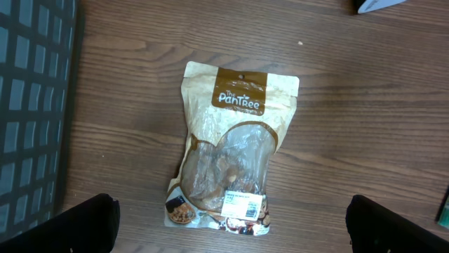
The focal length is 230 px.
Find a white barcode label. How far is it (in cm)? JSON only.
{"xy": [243, 206], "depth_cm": 29.6}
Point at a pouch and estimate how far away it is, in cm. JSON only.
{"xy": [235, 148], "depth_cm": 29.7}
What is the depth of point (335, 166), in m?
0.339
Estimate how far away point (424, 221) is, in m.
0.350
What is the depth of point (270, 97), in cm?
30.7
